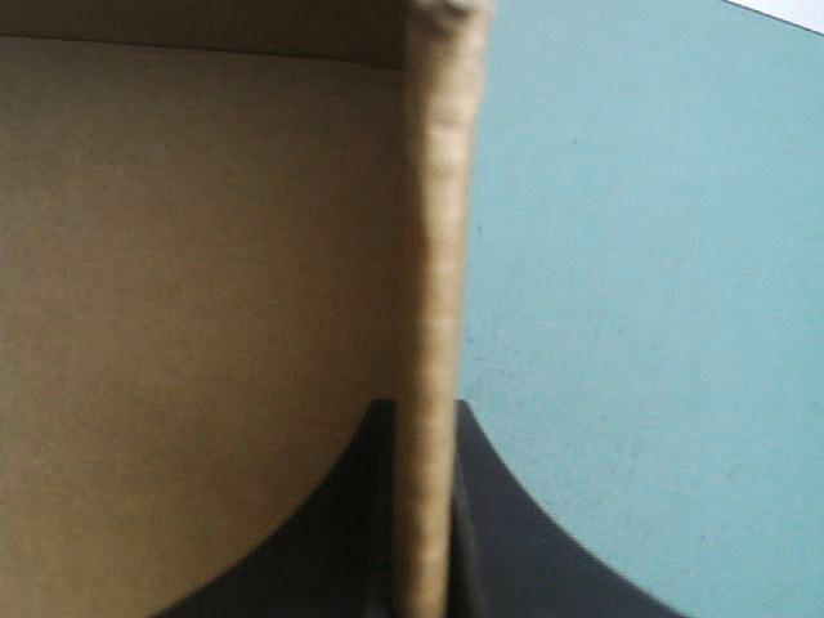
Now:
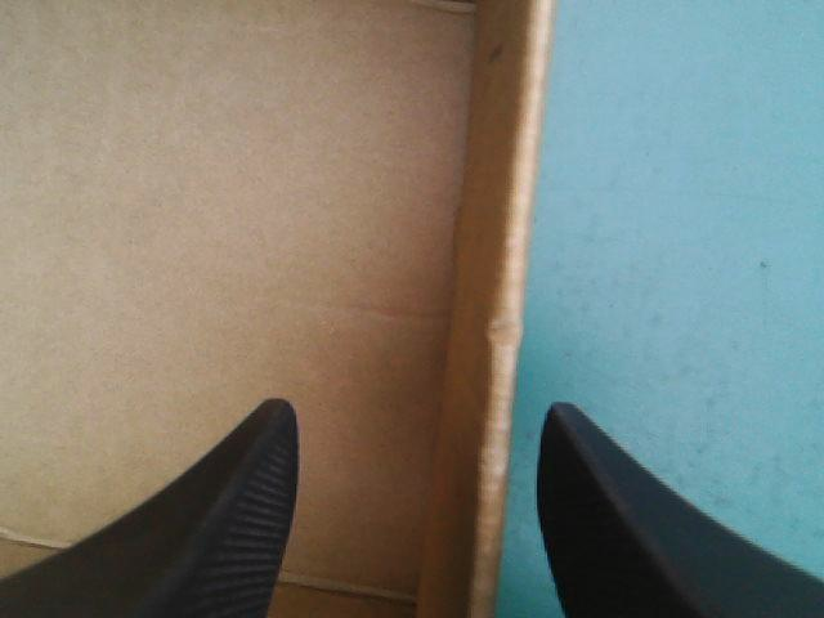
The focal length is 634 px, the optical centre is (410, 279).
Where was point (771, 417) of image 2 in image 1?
[508, 296]
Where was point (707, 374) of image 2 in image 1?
[477, 277]
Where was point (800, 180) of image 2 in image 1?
[509, 188]
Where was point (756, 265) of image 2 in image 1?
[494, 226]
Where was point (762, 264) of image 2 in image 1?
[497, 225]
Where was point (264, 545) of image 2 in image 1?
on the gripper
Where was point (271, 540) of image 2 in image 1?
on the gripper
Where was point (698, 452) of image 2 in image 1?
[477, 314]
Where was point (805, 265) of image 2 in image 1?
[515, 225]
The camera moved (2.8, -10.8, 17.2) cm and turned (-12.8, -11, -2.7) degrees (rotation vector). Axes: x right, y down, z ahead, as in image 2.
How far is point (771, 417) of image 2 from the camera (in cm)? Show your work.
Match in image 1: (508, 296)
Lens distortion: small
Corrected for the turn = (508, 296) rotated by (12.8, 11, 2.7) degrees = (644, 158)
Disparity in y = 158 - 417 = -259 px
Pixels from centre = 158 - 279 = -121 px
Depth = (focal length * move down - pixels from centre * move ahead) / disparity = (634 * (-10.8) - (-121) * 17.2) / (-259) = (-6847.2 - (-2081.2)) / (-259) = -4766 / (-259) = 18.4 cm
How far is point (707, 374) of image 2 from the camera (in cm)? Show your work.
Match in image 1: (477, 277)
Lens distortion: small
Corrected for the turn = (477, 277) rotated by (12.8, 11, 2.7) degrees = (612, 136)
Disparity in y = 136 - 374 = -238 px
Pixels from centre = 136 - 279 = -143 px
Depth = (focal length * move down - pixels from centre * move ahead) / disparity = (634 * (-10.8) - (-143) * 17.2) / (-238) = (-6847.2 - (-2459.6)) / (-238) = -4387.6 / (-238) = 18.4 cm
